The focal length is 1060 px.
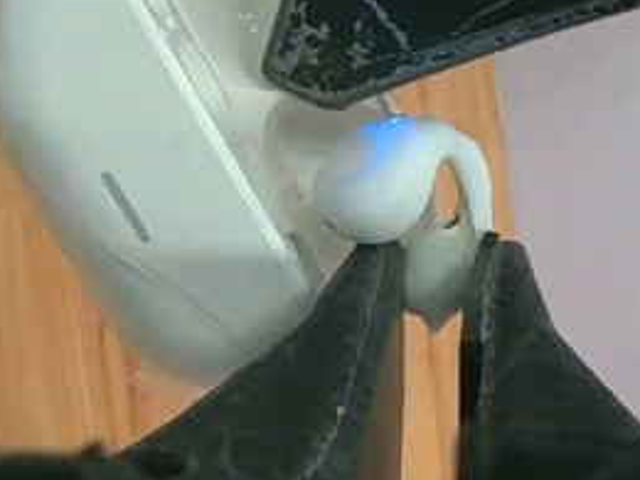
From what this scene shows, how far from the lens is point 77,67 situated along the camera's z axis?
0.128m

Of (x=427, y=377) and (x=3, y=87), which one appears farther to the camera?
(x=3, y=87)

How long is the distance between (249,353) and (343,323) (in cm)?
3.2

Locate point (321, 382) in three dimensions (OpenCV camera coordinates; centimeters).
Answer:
(0.0, 1.2, 9.5)

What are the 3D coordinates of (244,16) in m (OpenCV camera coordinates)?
(-0.010, -0.032, 0.151)

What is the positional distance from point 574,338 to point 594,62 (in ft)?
0.592

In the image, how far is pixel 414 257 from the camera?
134 millimetres

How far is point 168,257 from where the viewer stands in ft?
0.446

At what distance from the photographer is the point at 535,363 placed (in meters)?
0.096

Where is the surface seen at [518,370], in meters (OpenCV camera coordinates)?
(0.018, 0.012, 0.094)

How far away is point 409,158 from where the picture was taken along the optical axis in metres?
0.134

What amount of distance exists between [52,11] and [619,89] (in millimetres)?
578

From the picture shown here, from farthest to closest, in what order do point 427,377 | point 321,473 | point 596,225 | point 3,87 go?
point 596,225 → point 3,87 → point 427,377 → point 321,473

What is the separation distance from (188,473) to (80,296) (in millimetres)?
353

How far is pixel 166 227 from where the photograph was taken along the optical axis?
0.134 meters

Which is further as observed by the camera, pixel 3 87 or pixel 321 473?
pixel 3 87

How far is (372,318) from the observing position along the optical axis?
0.366 feet

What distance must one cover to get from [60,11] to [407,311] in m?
0.054

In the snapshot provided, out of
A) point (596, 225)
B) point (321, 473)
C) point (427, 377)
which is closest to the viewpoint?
point (321, 473)

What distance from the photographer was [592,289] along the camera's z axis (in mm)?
675

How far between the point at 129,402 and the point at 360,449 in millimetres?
363

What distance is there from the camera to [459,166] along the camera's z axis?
0.455ft
